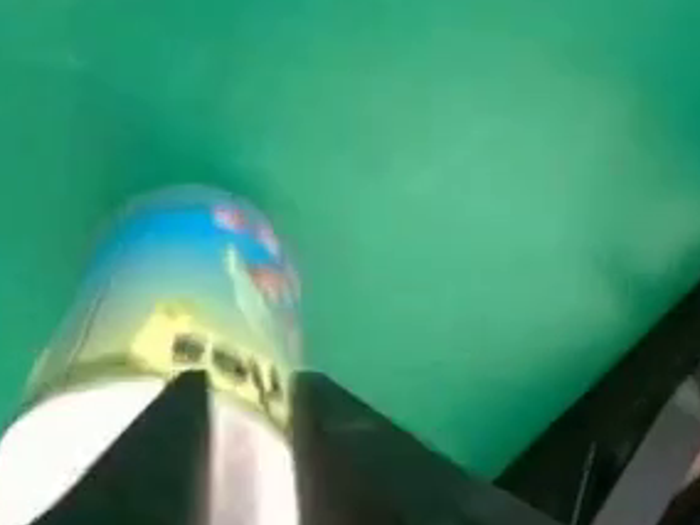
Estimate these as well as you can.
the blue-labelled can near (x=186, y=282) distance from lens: 20 centimeters.
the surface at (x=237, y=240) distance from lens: 23 centimeters.
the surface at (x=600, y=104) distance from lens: 25 centimeters.
